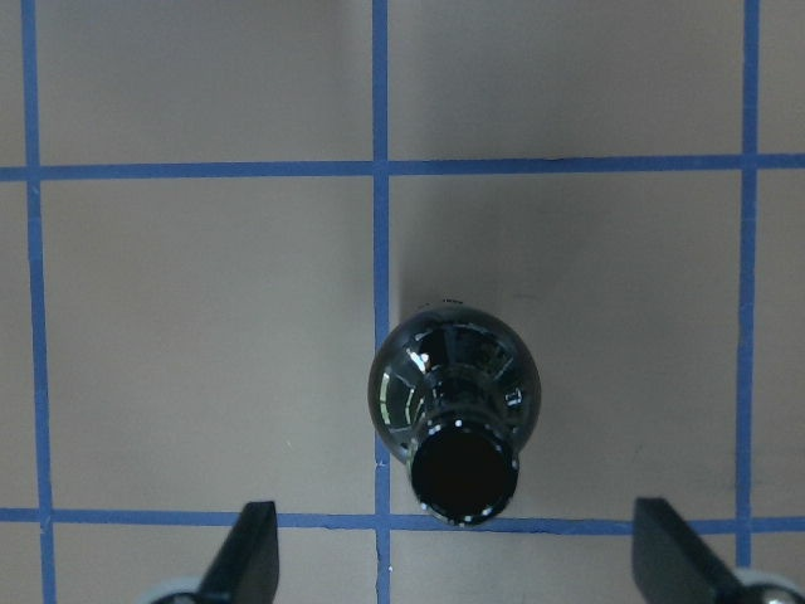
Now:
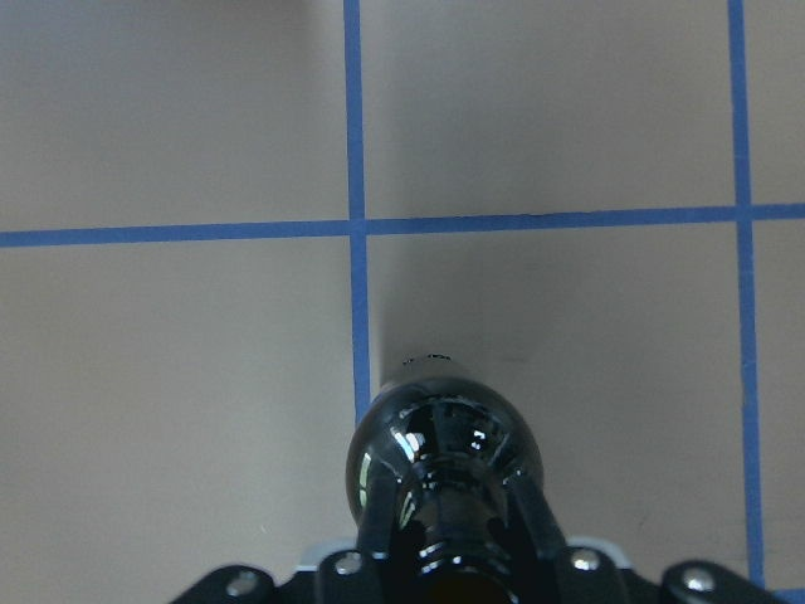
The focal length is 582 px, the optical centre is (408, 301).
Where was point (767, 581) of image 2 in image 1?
[753, 509]
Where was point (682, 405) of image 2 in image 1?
[681, 343]
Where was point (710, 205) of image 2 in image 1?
[717, 154]
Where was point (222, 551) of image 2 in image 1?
[251, 463]
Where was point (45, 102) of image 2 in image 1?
[92, 45]
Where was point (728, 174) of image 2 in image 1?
[737, 124]
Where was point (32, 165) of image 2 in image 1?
[80, 104]
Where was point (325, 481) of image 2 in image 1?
[346, 402]
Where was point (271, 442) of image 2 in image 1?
[297, 365]
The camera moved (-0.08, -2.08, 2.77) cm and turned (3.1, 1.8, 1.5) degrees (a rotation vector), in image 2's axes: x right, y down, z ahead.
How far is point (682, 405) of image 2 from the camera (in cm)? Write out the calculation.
In image 1: (681, 343)
Lens distortion: small
Corrected for the turn = (681, 343) rotated by (-3.1, -1.8, -1.5) degrees = (662, 367)
Disparity in y = 367 - 405 = -38 px
Pixels from centre = 367 - 301 = 66 px
Depth = (focal length × move down - pixels from centre × move ahead) / disparity = (582 × (-2.08) - 66 × 2.77) / (-38) = (-1210.56 - 182.82) / (-38) = -1393.38 / (-38) = 36.7 cm
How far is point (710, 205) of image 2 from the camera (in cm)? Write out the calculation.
In image 1: (717, 154)
Lens distortion: small
Corrected for the turn = (717, 154) rotated by (-3.1, -1.8, -1.5) degrees = (687, 182)
Disparity in x = 687 - 710 = -23 px
Pixels from centre = 687 - 408 = 279 px
Depth = (focal length × move right - pixels from centre × move ahead) / disparity = (582 × (-0.08) - 279 × 2.77) / (-23) = (-46.56 - 772.83) / (-23) = -819.39 / (-23) = 35.6 cm
